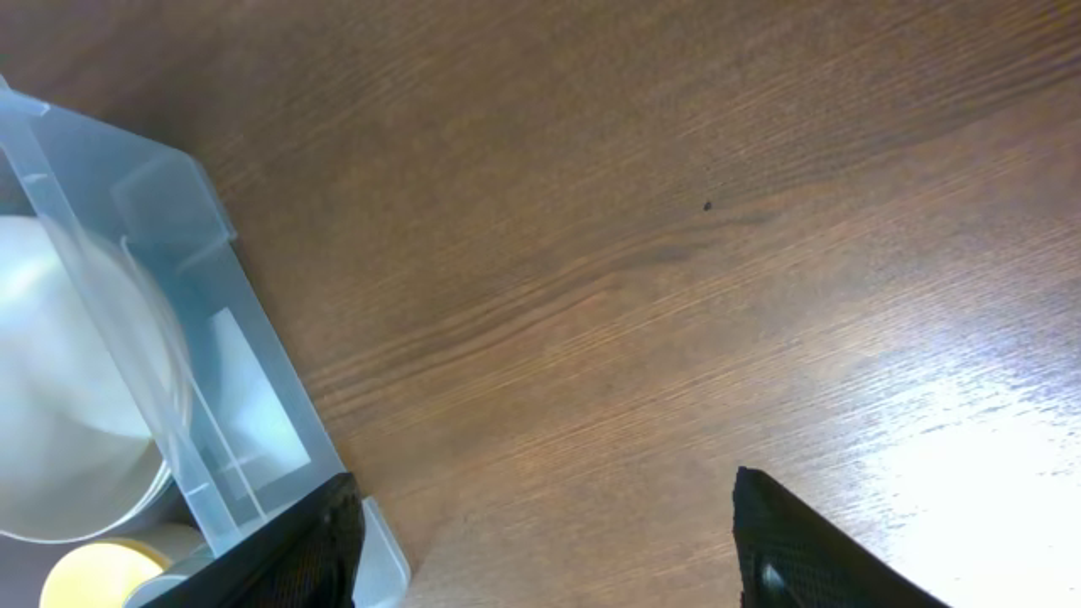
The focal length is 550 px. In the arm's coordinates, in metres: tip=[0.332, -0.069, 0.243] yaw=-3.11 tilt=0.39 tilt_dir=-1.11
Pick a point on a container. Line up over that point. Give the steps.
Container: pixel (107, 184)
Going straight down, the gripper lands at: (606, 330)
Gap right in the image ≈ -0.267 m
Gap up in the image ≈ 0.083 m
Image right, in the arm's axes = (cos(yaw), sin(yaw)) = (cos(-3.11), sin(-3.11)) = (-1.000, -0.032)
Image up, in the arm's axes = (-sin(yaw), cos(yaw)) = (0.032, -1.000)
Move = gap right · image right + gap up · image up = -0.267 · (-1.000, -0.032) + 0.083 · (0.032, -1.000) = (0.270, -0.074) m
Goal = tip + move = (0.332, -0.069) + (0.270, -0.074) = (0.602, -0.143) m
Length of the move = √(0.270² + (-0.074)²) = 0.280 m
Lined up already (within 0.02 m)? 0.280 ≥ 0.02, so no
